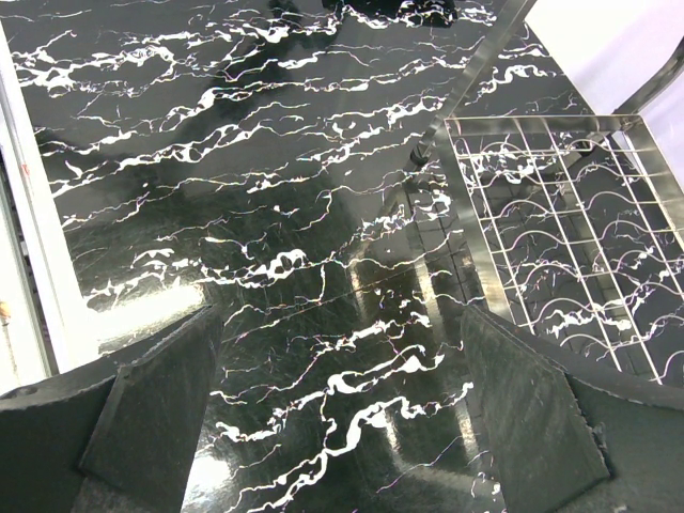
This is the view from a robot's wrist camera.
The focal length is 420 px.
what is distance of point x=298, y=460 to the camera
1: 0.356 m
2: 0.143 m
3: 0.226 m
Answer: 1: 0.356 m
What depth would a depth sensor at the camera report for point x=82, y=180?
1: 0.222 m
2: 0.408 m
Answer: 2: 0.408 m
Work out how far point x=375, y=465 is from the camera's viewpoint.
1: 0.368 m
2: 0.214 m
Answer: 1: 0.368 m
